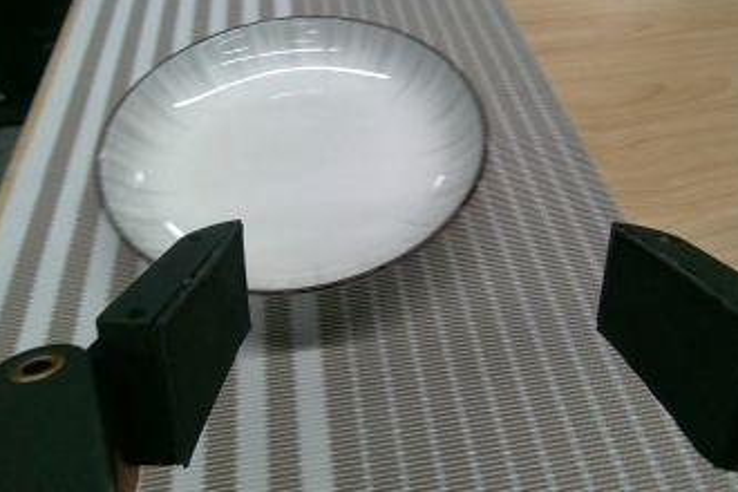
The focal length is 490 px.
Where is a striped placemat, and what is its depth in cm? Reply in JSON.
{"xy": [430, 376], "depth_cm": 18.9}
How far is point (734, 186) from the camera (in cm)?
24.7
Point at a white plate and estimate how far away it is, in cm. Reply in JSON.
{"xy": [300, 128], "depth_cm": 26.2}
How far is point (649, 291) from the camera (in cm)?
7.7
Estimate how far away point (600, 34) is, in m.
0.323
